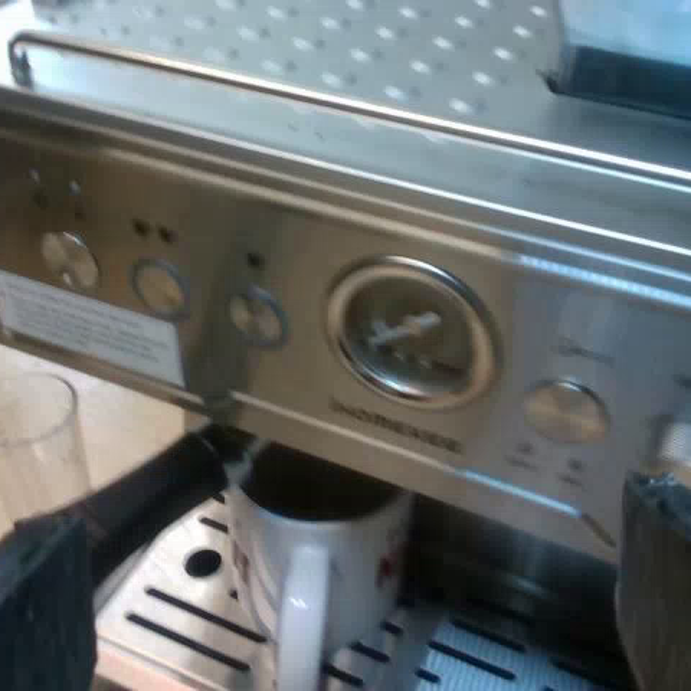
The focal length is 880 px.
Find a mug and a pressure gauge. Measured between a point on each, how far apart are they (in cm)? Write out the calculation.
Mug: pixel (317, 529), depth ≈ 34.2 cm
Pressure gauge: pixel (409, 331), depth ≈ 22.3 cm
Difference across the image ≈ 7.7 cm
Depth difference = 34.2 - 22.3 = 11.9 cm
Straight-line distance = sqrt(difference across the image^2 + depth difference^2) = sqrt(7.7^2 + 11.9^2) = 14.2 cm
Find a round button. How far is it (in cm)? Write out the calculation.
Pixel: (563, 411)
Edge pixels: (524, 411), (605, 411)
Size in the image = 605 - 524 = 81 px
Physical size ≈ 2.0 cm
Distance from the camera = focal length * physical size / size in the image = 880 * 2.0 / 81 = 21.7 cm
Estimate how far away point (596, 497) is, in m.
0.230
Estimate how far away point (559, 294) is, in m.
0.197
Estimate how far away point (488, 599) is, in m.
0.427
